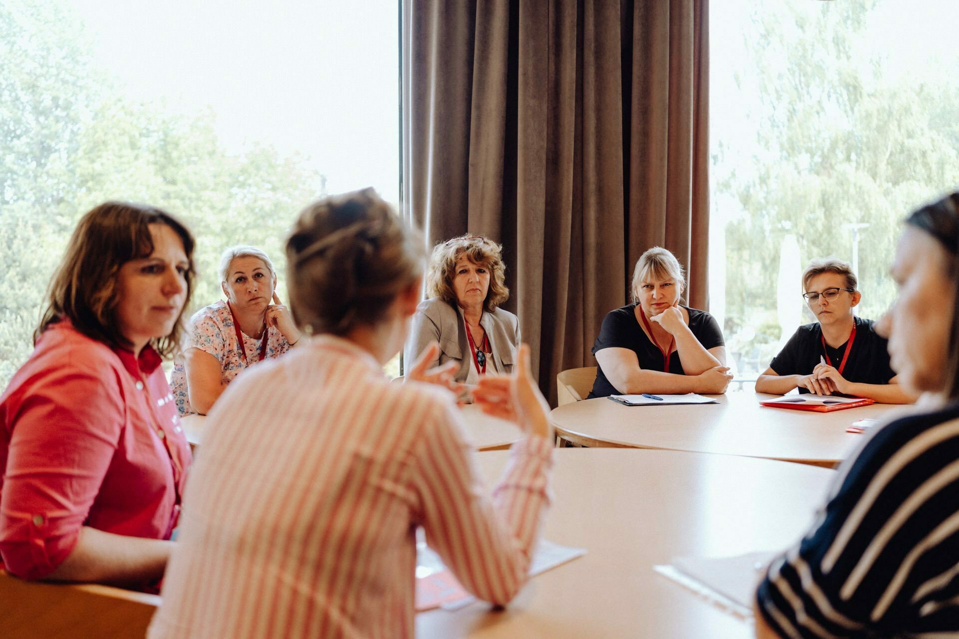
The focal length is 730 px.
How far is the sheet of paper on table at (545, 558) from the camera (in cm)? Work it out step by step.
Opposite edges: (416, 554), (585, 553)
True size ≈ 25.6 cm
Size in the image = √((585 - 416)² + (554 - 553)²) = 169 px
Depth = focal length · true size / size in the image = 730 · 25.6 / 169 = 110.6 cm
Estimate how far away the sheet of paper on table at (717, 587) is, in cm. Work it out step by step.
Opposite edges: (654, 567), (773, 558)
True size ≈ 17.7 cm
Size in the image = √((773 - 654)² + (567 - 558)²) = 119 px
Depth = focal length · true size / size in the image = 730 · 17.7 / 119 = 108.6 cm
